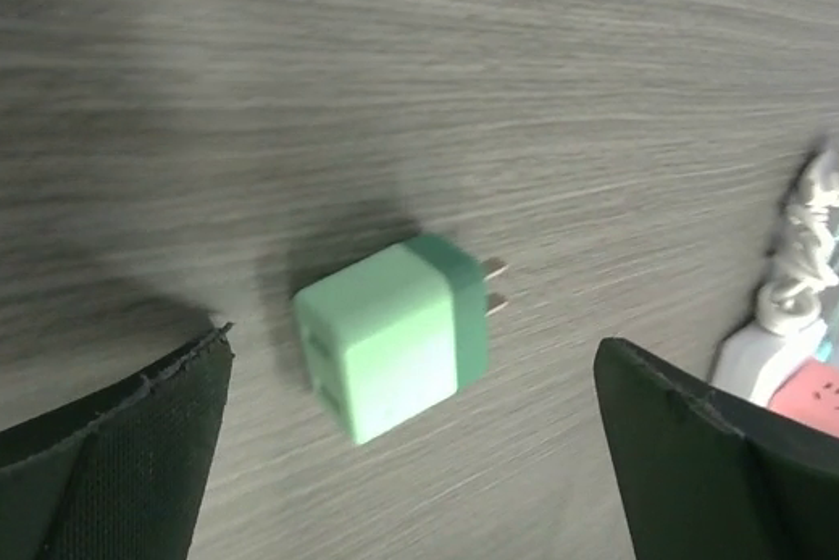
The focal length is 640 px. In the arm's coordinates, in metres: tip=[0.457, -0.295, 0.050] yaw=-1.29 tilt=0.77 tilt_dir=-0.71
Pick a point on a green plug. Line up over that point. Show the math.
Green plug: pixel (392, 328)
Going straight down, the gripper lands at: (406, 335)
Offset right in the image: about -0.004 m
Offset up in the image: about 0.003 m
Image right, in the arm's axes = (cos(yaw), sin(yaw)) = (cos(-1.29), sin(-1.29)) = (0.277, -0.961)
Image up, in the arm's axes = (-sin(yaw), cos(yaw)) = (0.961, 0.277)
Move = offset right * image right + offset up * image up = -0.004 * (0.277, -0.961) + 0.003 * (0.961, 0.277) = (0.002, 0.005) m
New position = tip + move = (0.457, -0.295) + (0.002, 0.005) = (0.459, -0.290) m
Distance to move = sqrt(0.002^2 + 0.005^2) = 0.005 m
Lined up to begin with (within 0.02 m)? 0.005 < 0.02, so yes
